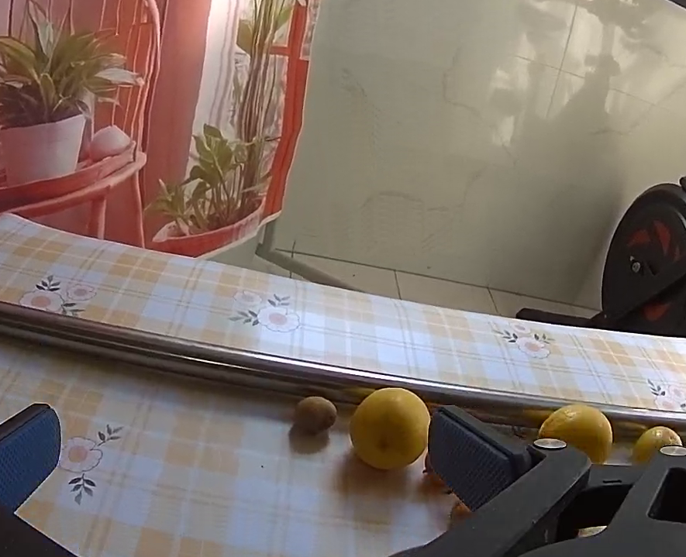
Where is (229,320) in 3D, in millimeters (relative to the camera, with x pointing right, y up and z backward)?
(-100, -37, -509)

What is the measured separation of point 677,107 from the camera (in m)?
1.483

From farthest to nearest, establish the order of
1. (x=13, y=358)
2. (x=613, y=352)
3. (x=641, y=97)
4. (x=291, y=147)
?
(x=641, y=97) > (x=291, y=147) > (x=613, y=352) > (x=13, y=358)

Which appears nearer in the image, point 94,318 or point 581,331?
point 94,318

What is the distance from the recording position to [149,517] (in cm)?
31.7

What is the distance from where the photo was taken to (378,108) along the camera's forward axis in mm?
1436

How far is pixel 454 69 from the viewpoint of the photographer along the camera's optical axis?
140.3 cm

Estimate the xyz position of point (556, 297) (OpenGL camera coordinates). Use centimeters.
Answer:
(68.0, -6.1, -175.1)

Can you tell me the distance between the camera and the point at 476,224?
1.616 meters

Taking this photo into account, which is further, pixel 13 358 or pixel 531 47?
pixel 531 47

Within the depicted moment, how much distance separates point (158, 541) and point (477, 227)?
4.705 ft

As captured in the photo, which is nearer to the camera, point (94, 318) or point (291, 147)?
point (94, 318)

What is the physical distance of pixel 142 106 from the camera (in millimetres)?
835

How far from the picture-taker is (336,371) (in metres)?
0.439

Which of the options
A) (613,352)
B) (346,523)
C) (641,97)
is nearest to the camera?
(346,523)

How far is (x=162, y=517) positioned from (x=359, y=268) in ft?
4.354

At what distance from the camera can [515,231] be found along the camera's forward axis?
64.45 inches

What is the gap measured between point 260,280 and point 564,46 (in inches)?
48.44

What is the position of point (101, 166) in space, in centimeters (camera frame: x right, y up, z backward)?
(-35.4, 16.8, -79.9)

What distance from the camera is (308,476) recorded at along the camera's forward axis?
1.244ft

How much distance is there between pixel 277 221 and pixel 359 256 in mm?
258

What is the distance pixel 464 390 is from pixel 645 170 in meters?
1.451

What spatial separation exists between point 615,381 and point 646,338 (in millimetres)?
152
